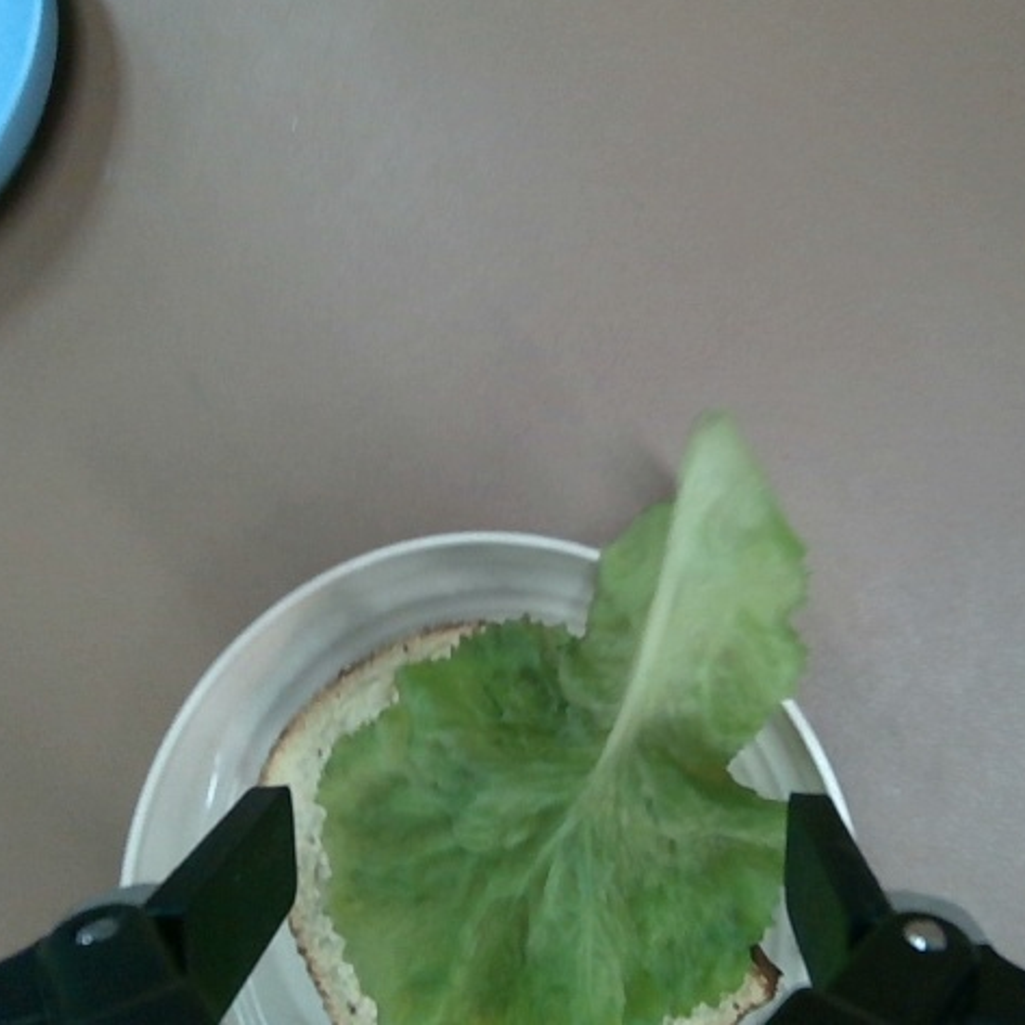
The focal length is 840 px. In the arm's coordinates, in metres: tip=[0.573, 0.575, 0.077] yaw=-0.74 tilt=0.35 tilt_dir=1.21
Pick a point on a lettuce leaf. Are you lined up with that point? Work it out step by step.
Lettuce leaf: pixel (547, 846)
Where the gripper would land: (571, 796)
Error right in the picture ≈ -0.006 m
Error up in the picture ≈ -0.011 m
Picture right, in the arm's axes = (cos(yaw), sin(yaw)) = (cos(-0.74), sin(-0.74)) = (0.738, -0.674)
Picture up, in the arm's axes = (-sin(yaw), cos(yaw)) = (0.674, 0.738)
Move = error right × picture right + error up × picture up = -0.006 × (0.738, -0.674) + (-0.011) × (0.674, 0.738) = (-0.012, -0.004) m
Goal = tip + move = (0.573, 0.575) + (-0.012, -0.004) = (0.561, 0.571) m
Distance to move = √((-0.012)² + (-0.004)²) = 0.013 m
Lined up (within 0.02 m)? 0.013 < 0.02, so yes
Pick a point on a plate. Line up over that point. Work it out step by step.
Plate: pixel (373, 601)
Where the gripper would land: (571, 796)
Error right in the picture ≈ -0.062 m
Error up in the picture ≈ 0.049 m
Picture right, in the arm's axes = (cos(yaw), sin(yaw)) = (cos(-0.74), sin(-0.74)) = (0.738, -0.674)
Picture up, in the arm's axes = (-sin(yaw), cos(yaw)) = (0.674, 0.738)
Move = error right × picture right + error up × picture up = -0.062 × (0.738, -0.674) + 0.049 × (0.674, 0.738) = (-0.013, 0.078) m
Goal = tip + move = (0.573, 0.575) + (-0.013, 0.078) = (0.560, 0.653) m
Distance to move = √((-0.013)² + 0.078²) = 0.079 m
Lined up before the move (within 0.02 m)? 0.079 ≥ 0.02, so no
